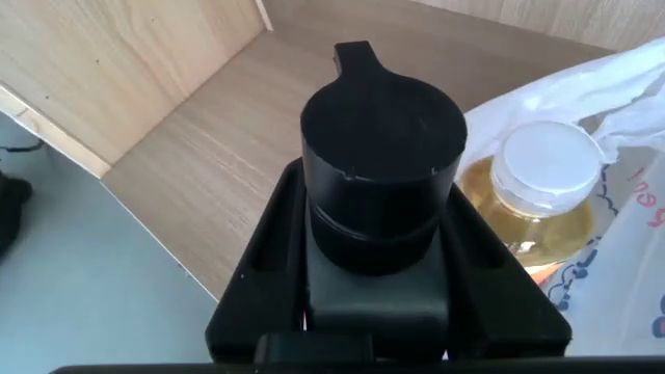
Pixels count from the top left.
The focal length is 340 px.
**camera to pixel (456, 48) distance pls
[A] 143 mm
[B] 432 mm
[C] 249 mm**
[B]

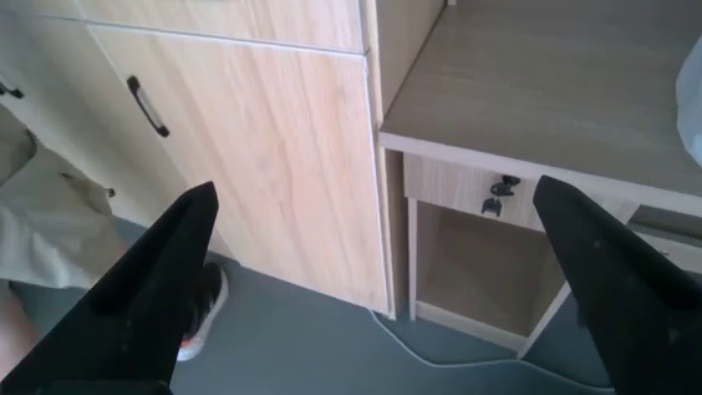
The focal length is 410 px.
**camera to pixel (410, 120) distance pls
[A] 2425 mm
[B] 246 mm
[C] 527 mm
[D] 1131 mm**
[C]

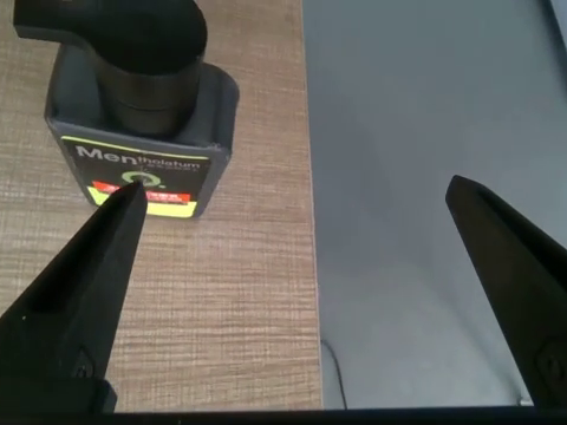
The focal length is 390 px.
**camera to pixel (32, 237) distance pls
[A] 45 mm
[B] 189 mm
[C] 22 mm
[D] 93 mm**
[B]

